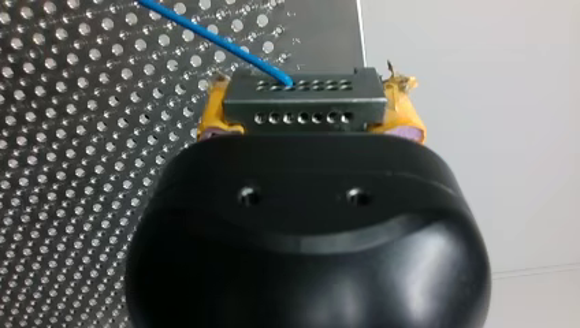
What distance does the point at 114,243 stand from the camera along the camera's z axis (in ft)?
1.421

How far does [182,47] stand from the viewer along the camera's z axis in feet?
1.089

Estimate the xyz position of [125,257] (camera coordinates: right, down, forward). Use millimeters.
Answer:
(-177, 96, 443)

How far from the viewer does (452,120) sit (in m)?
0.360

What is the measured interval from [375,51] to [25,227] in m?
0.393

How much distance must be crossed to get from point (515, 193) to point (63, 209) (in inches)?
17.44

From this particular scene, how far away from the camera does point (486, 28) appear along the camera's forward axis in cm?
32.3

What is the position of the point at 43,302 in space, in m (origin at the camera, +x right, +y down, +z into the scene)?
(-0.288, 0.157, 0.481)

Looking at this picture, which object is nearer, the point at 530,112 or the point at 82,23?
the point at 82,23

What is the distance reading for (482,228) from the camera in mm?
413

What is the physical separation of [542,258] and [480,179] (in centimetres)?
12.3

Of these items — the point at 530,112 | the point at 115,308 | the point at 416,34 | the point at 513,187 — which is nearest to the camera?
the point at 416,34

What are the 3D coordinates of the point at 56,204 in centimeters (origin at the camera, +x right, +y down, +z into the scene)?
(-23.2, 3.6, 41.1)

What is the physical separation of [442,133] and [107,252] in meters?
0.359

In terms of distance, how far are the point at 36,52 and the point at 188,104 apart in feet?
0.427

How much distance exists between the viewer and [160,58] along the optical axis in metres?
0.336

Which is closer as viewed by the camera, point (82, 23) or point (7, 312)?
point (82, 23)

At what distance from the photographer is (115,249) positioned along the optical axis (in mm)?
437

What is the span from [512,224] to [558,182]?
5.8 centimetres

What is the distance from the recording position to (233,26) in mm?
322

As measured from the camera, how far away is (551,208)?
15.66 inches

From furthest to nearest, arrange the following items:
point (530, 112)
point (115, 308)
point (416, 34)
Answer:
point (115, 308), point (530, 112), point (416, 34)

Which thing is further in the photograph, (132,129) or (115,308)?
(115,308)
